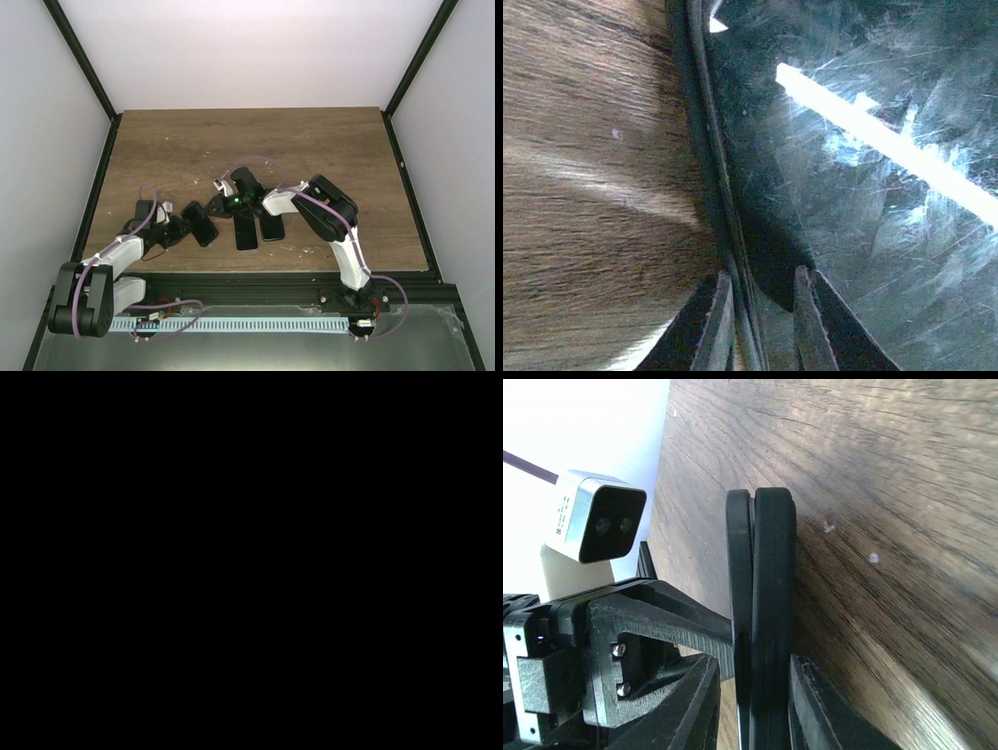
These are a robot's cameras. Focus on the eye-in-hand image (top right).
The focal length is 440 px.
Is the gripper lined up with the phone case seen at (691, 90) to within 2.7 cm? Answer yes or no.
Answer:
No
